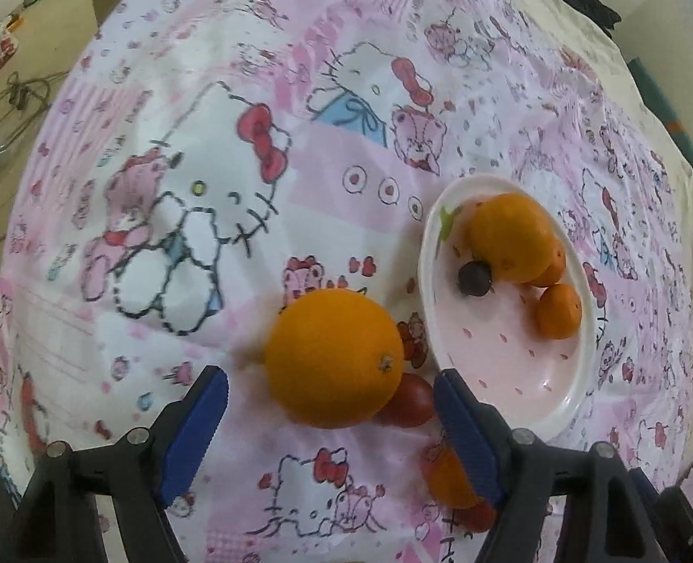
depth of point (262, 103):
15.9 centimetres
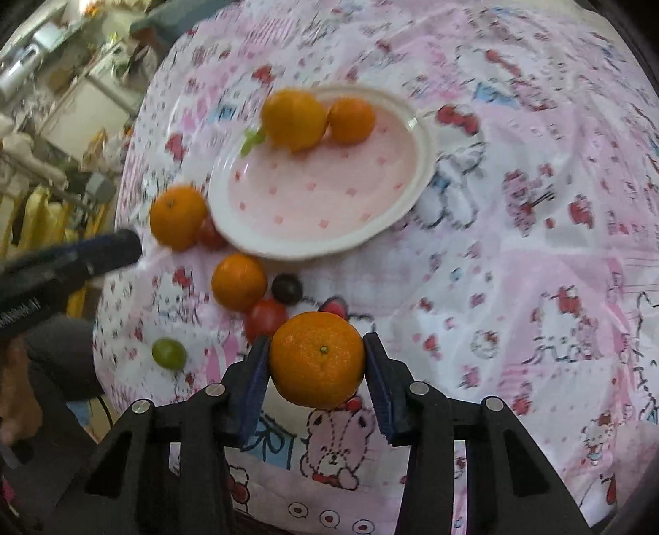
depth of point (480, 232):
15.7 centimetres
